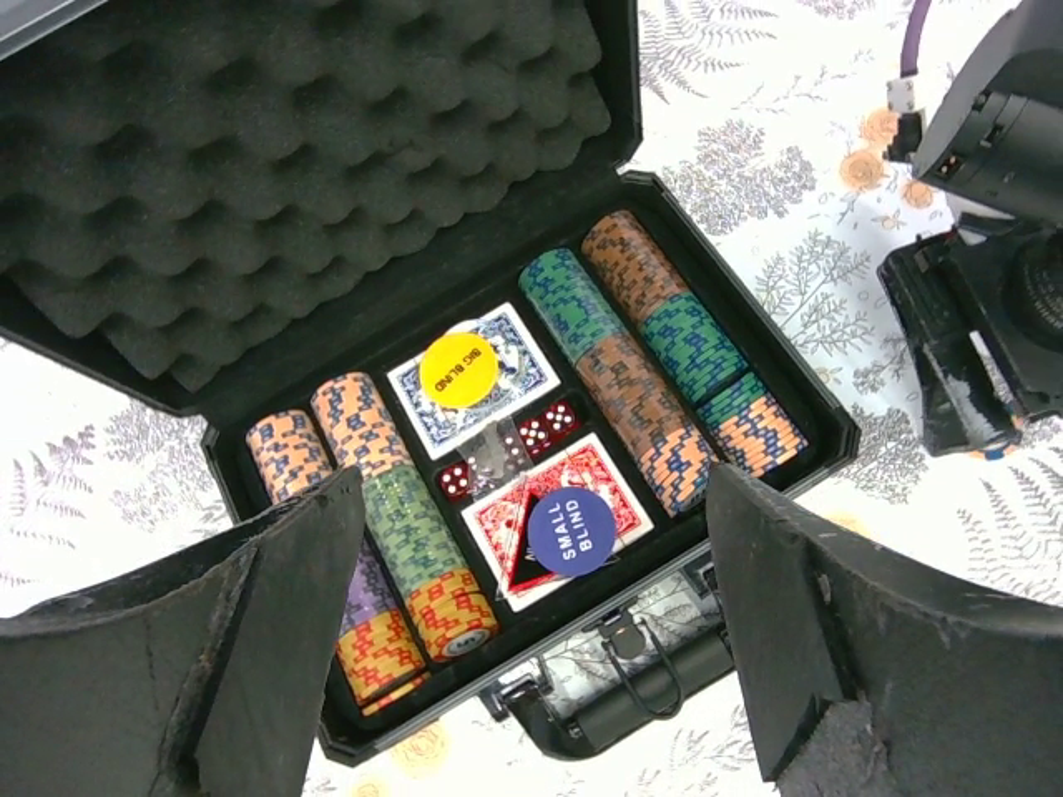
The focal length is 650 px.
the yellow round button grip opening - 4.6 cm.
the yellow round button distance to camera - 39.0 cm.
